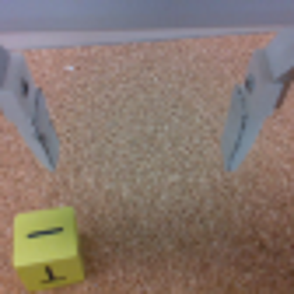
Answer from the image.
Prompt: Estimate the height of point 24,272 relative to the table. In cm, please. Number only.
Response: 2.6

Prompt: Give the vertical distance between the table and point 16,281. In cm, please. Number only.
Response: 0.0

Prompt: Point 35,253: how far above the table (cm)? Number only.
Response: 3.5

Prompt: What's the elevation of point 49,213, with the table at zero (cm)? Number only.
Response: 3.6

